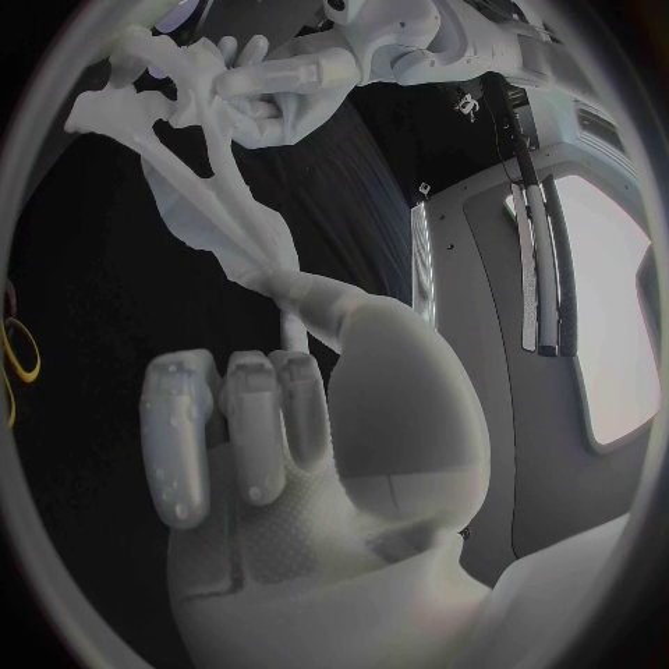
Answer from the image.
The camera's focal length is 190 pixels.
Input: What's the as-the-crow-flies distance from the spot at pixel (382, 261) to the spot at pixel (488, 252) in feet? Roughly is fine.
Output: 4 feet
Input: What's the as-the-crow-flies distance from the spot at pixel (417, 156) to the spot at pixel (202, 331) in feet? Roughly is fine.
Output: 9 feet
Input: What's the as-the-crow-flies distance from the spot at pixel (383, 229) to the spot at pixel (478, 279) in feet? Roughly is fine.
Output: 3 feet
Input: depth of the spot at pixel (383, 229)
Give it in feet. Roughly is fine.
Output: 5 feet
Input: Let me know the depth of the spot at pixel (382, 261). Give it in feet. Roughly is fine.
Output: 5 feet
